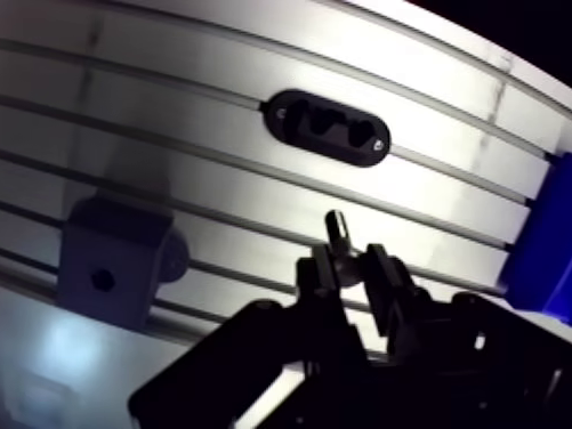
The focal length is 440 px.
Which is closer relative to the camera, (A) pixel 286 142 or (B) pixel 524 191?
(A) pixel 286 142

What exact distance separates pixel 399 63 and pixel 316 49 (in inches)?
2.71

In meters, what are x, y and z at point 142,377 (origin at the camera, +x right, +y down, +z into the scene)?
(-0.146, 0.166, 0.408)

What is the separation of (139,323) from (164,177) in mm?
122

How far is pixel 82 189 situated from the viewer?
0.353 meters

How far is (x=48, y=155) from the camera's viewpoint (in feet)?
1.115

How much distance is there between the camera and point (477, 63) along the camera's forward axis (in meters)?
0.348

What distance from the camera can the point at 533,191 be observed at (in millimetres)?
381

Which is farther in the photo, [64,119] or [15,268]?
[15,268]

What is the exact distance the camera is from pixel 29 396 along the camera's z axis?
41.1 cm

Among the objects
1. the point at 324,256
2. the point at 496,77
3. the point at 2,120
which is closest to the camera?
the point at 324,256

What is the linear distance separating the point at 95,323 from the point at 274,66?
28.6 centimetres

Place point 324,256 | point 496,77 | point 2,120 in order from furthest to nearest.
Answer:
point 496,77 → point 2,120 → point 324,256

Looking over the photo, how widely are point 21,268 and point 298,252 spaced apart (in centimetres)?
27.3

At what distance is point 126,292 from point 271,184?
0.146 metres

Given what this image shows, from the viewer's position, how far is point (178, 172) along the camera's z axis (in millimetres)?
355

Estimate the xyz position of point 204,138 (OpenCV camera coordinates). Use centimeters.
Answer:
(-6.5, -6.1, 34.7)

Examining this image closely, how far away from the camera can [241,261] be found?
0.385 metres

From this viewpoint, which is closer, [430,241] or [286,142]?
[286,142]

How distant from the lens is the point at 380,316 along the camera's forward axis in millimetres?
150

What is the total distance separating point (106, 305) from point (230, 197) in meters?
0.134

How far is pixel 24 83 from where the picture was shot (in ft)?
1.040

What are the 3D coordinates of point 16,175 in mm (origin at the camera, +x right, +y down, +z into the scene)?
(-244, -37, 343)
